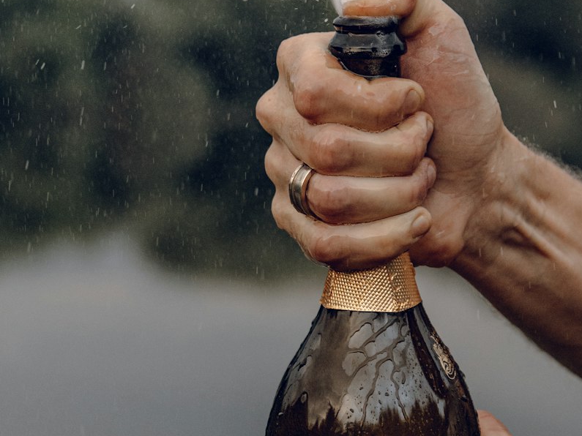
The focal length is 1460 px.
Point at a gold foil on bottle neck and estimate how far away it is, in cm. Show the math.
Location: (373, 287)
Edge pixels: (323, 294), (416, 283)
Apparent size = √((416 − 323)² + (294 − 283)²) = 94 px
True size ≈ 4.2 cm
Depth = focal length × true size / apparent size = 1460 × 4.2 / 94 = 65.2 cm
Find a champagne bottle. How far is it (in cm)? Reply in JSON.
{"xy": [367, 407], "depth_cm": 64.5}
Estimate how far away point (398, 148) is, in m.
0.645
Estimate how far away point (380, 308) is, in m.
0.653
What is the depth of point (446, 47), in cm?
78.6
